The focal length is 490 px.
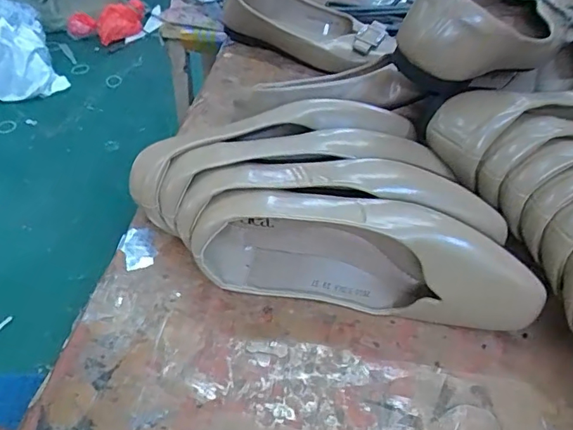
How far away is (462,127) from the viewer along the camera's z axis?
1.164 ft

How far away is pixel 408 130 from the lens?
397mm

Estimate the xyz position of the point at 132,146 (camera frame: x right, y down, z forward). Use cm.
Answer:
(-50.5, -22.5, 161.1)

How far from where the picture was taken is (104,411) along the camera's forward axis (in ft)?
0.990

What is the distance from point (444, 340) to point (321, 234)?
11.2 centimetres

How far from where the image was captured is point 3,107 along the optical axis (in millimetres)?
1727

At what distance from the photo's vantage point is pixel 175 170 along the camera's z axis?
357 mm

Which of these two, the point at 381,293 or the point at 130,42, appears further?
the point at 130,42

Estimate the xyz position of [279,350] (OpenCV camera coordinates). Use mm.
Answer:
(-5, 92, 334)

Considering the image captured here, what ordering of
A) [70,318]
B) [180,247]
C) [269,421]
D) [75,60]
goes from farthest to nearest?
[75,60], [70,318], [180,247], [269,421]

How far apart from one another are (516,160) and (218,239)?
0.729ft

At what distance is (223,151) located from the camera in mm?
357

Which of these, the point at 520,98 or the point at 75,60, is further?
the point at 75,60

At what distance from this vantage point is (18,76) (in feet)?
5.688

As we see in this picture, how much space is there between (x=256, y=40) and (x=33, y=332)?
0.886m

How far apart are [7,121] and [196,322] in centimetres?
163.7

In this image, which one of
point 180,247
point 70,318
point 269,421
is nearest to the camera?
point 269,421

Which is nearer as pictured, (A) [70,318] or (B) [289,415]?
(B) [289,415]

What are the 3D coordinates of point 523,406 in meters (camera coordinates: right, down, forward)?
(0.148, 0.120, 0.308)

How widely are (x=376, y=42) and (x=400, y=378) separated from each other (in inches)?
14.97

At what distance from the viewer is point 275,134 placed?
0.380 m

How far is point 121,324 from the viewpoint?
344mm

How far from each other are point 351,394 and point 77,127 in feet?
5.428
